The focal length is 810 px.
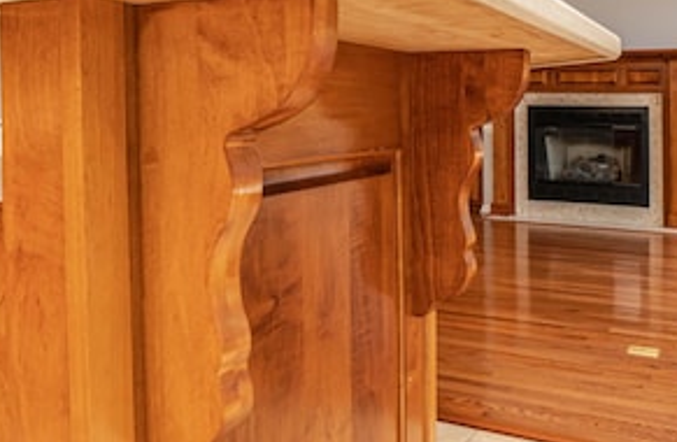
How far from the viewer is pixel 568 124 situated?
7.27 meters

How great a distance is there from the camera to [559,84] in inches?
285

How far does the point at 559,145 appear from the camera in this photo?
7.39 meters

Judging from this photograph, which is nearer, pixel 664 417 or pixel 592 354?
pixel 664 417

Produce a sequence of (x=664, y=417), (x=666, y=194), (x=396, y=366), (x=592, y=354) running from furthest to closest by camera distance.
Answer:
1. (x=666, y=194)
2. (x=592, y=354)
3. (x=664, y=417)
4. (x=396, y=366)

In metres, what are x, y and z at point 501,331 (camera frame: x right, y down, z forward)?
(0.70, 0.48, 3.77)

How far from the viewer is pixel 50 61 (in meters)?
0.51

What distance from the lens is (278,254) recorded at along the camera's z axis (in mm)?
747

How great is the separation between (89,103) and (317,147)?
311 mm

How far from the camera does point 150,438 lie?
0.59 metres

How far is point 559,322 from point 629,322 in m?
0.32

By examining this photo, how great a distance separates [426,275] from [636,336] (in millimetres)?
2947

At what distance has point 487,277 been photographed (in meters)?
4.96

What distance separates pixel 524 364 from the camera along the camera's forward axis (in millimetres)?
3290

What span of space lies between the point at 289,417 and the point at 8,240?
0.35 m

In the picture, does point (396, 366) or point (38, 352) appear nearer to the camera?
point (38, 352)

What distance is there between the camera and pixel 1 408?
59cm

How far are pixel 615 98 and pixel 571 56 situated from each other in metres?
6.26

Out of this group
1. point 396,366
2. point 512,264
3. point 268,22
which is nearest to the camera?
point 268,22

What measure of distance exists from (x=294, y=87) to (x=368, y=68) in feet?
1.41

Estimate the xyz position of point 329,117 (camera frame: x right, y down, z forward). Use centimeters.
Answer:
(-1, -10, 81)

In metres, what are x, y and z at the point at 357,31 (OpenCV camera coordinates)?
(0.02, -0.17, 0.73)

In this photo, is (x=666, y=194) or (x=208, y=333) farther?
(x=666, y=194)
